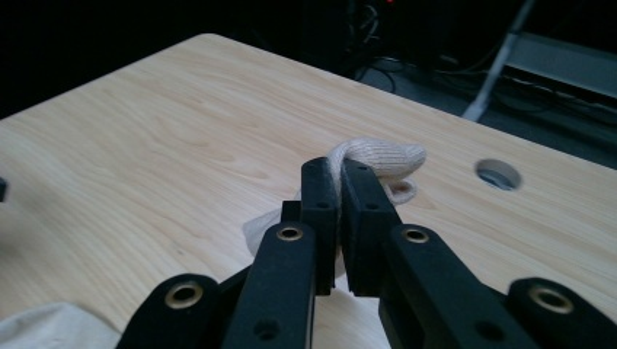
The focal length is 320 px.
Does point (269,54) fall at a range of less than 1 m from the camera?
Yes
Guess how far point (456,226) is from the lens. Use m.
It's 0.302 m away.
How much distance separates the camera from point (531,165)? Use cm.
Roughly 36.4 cm.
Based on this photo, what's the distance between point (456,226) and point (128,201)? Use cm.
Best guess: 32.3 cm.
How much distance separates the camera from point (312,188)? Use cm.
Roughly 8.9 cm.
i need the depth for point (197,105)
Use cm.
Looks like 43.5 cm.
